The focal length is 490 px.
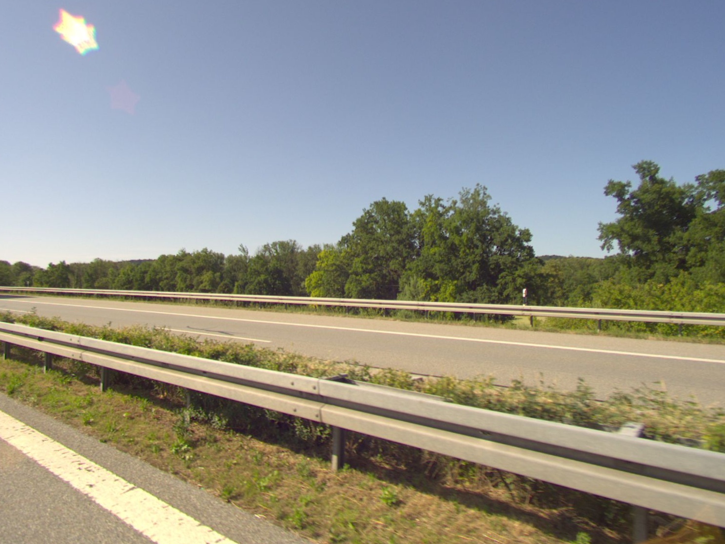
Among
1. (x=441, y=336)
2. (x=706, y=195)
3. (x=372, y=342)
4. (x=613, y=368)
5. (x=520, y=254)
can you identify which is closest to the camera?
(x=613, y=368)

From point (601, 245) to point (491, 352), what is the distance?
171 ft

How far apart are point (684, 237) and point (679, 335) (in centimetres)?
4477

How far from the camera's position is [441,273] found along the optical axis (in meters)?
77.0

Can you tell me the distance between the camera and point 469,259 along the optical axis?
2967 inches

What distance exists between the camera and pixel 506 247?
75.7 m

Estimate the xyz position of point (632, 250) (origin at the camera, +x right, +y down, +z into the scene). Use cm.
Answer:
(3155, -249, 5985)

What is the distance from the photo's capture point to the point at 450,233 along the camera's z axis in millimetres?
78066

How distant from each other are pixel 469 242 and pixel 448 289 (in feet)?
26.9

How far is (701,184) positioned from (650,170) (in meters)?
4.89

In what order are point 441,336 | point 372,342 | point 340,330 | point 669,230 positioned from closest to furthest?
point 372,342, point 441,336, point 340,330, point 669,230

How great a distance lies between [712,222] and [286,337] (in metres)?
50.7

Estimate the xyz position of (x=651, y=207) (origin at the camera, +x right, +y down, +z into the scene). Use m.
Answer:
(31.45, -6.87, 55.77)

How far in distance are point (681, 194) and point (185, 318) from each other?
53.4 m

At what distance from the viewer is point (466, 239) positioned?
76322 millimetres

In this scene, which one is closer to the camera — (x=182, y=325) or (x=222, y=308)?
(x=182, y=325)

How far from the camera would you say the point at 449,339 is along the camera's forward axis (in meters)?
13.9

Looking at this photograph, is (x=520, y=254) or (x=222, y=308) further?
(x=520, y=254)

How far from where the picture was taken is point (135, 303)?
105 feet

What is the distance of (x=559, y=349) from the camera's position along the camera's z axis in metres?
11.8

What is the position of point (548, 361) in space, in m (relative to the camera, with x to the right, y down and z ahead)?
(3.77, 1.77, 10.28)

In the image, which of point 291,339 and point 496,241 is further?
point 496,241

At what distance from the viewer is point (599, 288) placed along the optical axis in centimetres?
2033
